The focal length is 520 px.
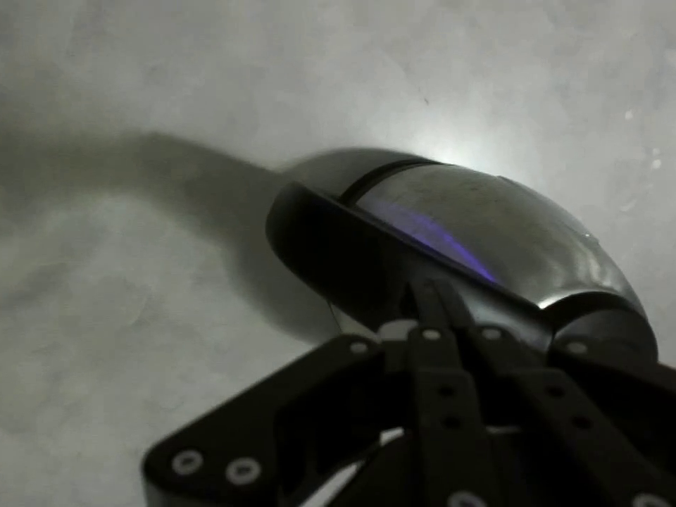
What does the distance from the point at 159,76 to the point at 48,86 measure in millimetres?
73

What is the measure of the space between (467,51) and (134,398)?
0.38m

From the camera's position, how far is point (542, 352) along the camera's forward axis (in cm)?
19.4

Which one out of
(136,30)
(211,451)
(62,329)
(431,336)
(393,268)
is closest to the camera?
(211,451)

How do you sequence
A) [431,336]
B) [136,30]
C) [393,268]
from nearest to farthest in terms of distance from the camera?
1. [431,336]
2. [393,268]
3. [136,30]

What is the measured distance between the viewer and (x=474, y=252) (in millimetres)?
233

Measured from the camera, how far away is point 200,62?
36.5 cm

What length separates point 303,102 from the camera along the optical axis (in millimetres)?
384

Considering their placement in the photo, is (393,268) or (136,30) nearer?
(393,268)

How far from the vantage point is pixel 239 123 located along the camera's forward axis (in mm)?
380

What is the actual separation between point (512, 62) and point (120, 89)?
11.54 inches

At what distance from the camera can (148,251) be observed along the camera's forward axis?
393mm

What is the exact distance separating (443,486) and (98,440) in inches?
16.92

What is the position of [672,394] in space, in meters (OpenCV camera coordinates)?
(0.067, 0.028, 0.103)

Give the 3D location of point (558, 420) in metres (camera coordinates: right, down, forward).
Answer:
(0.038, 0.029, 0.089)

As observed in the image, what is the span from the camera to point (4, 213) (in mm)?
368

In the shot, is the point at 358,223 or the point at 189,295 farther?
the point at 189,295

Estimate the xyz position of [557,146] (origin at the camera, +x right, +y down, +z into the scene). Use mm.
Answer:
(182, -89, 428)

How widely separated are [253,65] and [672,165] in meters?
0.37

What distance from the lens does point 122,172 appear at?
37.5 centimetres

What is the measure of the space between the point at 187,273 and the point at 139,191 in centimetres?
7.1

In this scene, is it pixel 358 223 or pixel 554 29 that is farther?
pixel 554 29

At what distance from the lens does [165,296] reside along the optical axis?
1.325 ft
